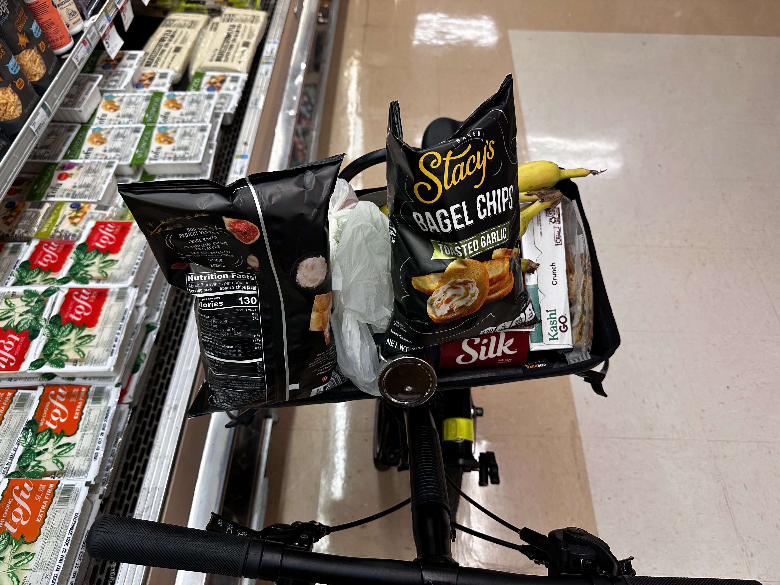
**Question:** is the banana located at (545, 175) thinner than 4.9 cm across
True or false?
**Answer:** true

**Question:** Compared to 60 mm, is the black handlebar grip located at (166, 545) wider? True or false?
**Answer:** false

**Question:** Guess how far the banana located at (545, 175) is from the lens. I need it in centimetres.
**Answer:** Depth: 77.4 cm.

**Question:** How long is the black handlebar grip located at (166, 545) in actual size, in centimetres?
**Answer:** It's 12.2 cm long.

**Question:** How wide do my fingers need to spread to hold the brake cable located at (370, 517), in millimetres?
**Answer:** Somewhere near 6 mm.

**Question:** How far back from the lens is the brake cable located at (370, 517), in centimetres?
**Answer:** Around 75.3 cm.

